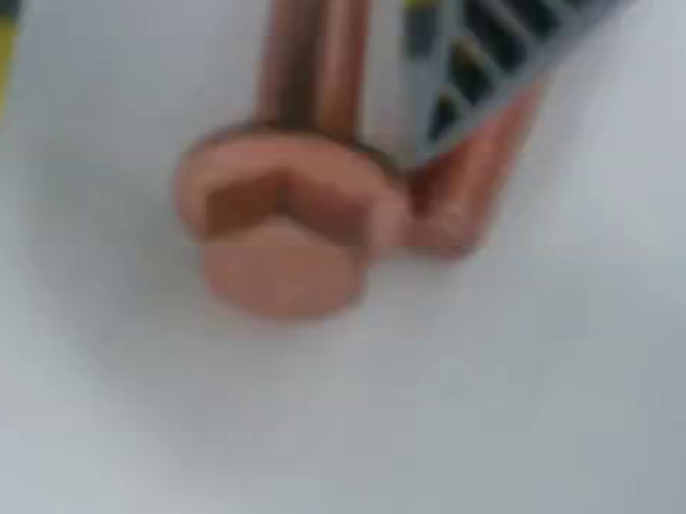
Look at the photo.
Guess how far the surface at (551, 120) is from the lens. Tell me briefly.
Maybe 132 mm.
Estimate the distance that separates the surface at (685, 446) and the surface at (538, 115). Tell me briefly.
Just about 81 mm.
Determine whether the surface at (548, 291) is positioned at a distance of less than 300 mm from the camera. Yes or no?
Yes.
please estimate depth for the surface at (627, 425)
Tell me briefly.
Approximately 145 mm.
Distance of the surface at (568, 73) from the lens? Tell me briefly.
129 mm.
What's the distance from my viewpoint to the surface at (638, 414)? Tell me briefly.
Roughly 143 mm from the viewpoint.
